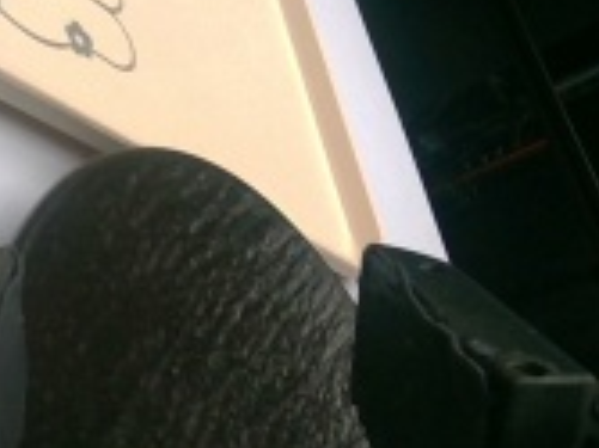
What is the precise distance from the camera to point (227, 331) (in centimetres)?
20.0

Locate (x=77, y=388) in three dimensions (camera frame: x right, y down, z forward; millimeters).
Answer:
(-40, 30, 135)

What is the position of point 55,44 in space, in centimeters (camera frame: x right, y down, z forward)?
(-6.4, -4.8, 19.9)

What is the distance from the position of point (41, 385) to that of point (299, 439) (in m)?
0.11

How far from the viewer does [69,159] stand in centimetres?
18.7

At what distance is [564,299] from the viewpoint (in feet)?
6.45

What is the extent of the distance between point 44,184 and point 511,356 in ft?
0.42

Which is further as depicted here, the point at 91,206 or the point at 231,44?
the point at 231,44

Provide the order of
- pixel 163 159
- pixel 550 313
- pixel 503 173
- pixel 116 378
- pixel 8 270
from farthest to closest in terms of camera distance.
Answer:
pixel 503 173 > pixel 550 313 > pixel 163 159 > pixel 116 378 > pixel 8 270

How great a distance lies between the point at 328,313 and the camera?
0.24m

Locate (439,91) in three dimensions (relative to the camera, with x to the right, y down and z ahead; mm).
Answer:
(277, -275, 1740)

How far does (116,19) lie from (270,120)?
0.10 metres

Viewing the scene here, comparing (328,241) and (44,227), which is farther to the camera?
(328,241)

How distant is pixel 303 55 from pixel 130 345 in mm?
270

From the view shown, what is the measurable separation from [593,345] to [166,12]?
1.78 meters

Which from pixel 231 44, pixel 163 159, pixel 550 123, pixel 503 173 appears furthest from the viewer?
pixel 503 173

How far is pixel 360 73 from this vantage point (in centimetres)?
54.0

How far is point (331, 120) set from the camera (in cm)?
38.5

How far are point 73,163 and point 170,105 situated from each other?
0.07 meters

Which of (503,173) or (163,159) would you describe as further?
(503,173)

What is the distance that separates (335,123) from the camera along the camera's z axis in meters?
0.38

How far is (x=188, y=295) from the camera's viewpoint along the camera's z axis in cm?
18.6

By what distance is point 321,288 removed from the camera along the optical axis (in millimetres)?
244
